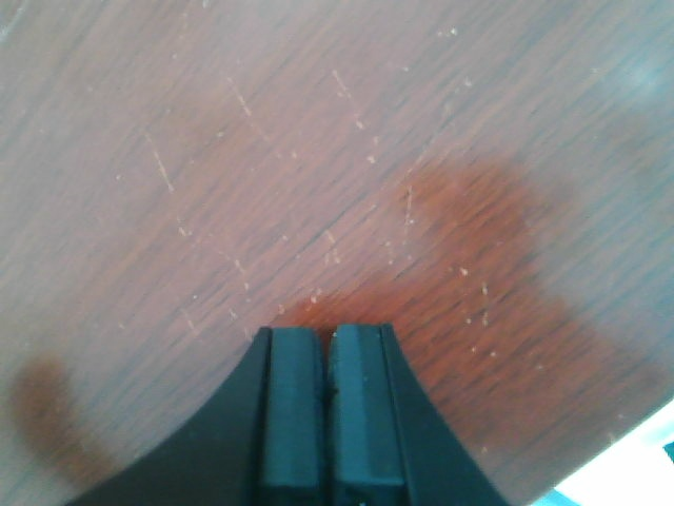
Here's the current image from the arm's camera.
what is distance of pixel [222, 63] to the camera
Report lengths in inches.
About 4.9 inches.
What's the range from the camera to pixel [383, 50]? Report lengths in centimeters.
Close to 11.5 centimeters.
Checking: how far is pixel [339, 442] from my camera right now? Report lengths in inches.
Around 2.9 inches.
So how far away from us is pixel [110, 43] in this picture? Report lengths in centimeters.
I'd say 12.9 centimeters.
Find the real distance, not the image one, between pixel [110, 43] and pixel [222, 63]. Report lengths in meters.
approx 0.030 meters
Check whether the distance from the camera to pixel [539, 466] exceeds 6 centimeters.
Yes
